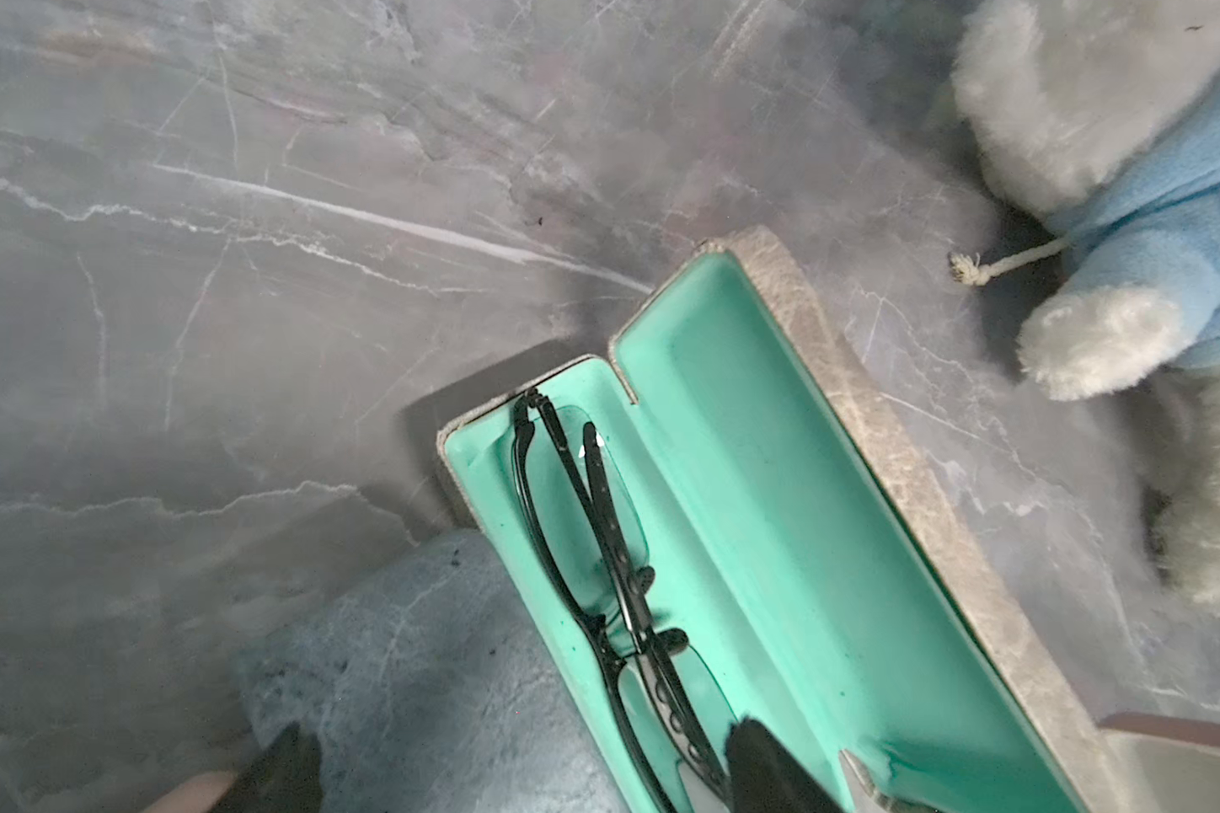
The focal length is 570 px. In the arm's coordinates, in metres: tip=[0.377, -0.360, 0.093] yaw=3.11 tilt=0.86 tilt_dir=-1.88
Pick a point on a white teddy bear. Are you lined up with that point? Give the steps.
White teddy bear: at (1154, 65)
Spot straight below the gripper: (489, 716)
Gap right in the picture ~ 0.250 m
Gap up in the picture ~ 0.218 m
Picture right, in the arm's axes = (cos(yaw), sin(yaw)) = (cos(3.11), sin(3.11)) = (-1.000, 0.032)
Picture up, in the arm's axes = (-sin(yaw), cos(yaw)) = (-0.032, -1.000)
Move = gap right * picture right + gap up * picture up = 0.250 * (-1.000, 0.032) + 0.218 * (-0.032, -1.000) = (-0.257, -0.210) m
Goal = tip + move = (0.377, -0.360) + (-0.257, -0.210) = (0.120, -0.570) m
Length of the move = sqrt((-0.257)**2 + (-0.210)**2) = 0.332 m
Lined up (within 0.02 m)? 0.332 >= 0.02, so no
